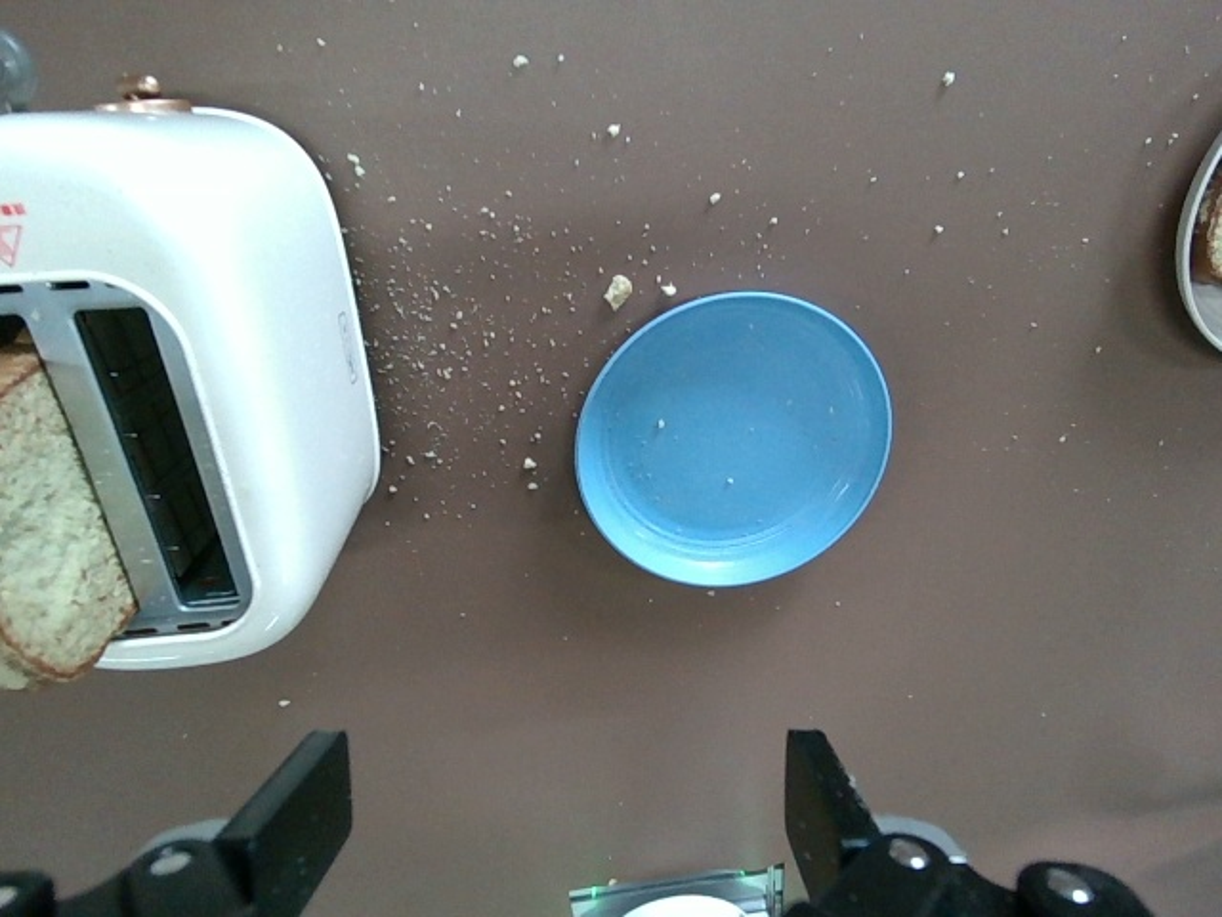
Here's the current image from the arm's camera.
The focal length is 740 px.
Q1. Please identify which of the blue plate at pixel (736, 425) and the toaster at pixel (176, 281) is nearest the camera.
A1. toaster

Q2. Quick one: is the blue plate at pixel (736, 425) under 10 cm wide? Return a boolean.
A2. False

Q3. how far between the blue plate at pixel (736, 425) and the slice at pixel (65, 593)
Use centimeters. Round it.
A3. 35

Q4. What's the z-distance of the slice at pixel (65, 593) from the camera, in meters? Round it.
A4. 0.27

